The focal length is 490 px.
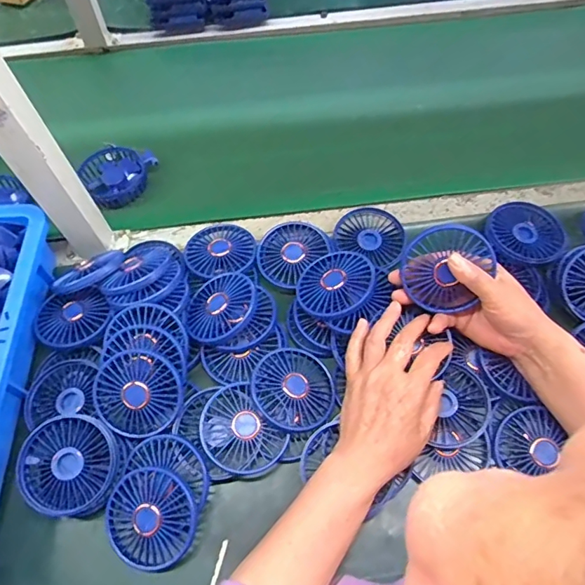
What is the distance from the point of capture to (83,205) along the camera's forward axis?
0.55 m

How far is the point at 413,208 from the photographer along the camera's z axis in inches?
24.39

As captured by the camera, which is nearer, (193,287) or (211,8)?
(193,287)

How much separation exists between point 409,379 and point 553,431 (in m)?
0.16

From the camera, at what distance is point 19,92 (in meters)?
0.43

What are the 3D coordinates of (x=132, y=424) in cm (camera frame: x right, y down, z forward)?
(-16.1, 13.2, 48.6)

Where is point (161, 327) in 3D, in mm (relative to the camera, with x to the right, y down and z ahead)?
(-136, 36, 504)

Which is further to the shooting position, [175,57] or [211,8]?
[175,57]

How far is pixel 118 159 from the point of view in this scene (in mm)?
671

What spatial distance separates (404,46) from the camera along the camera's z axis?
2.920 ft

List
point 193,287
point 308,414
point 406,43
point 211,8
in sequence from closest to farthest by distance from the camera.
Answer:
point 308,414, point 193,287, point 211,8, point 406,43

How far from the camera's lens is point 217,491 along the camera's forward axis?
18.74 inches

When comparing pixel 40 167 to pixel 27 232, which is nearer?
pixel 40 167

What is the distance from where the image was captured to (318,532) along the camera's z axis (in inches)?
15.87

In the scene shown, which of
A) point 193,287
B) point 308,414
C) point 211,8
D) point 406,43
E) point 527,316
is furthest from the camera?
point 406,43

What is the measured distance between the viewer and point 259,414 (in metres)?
0.47

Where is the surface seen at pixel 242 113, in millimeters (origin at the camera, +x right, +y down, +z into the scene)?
(-102, -362, 983)

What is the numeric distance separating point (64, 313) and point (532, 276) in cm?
53.0

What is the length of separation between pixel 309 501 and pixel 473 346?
230 millimetres

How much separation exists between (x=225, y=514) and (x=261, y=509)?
0.04 m

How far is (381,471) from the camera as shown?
0.42m

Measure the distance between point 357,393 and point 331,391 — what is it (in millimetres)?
59

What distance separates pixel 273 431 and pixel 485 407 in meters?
0.21
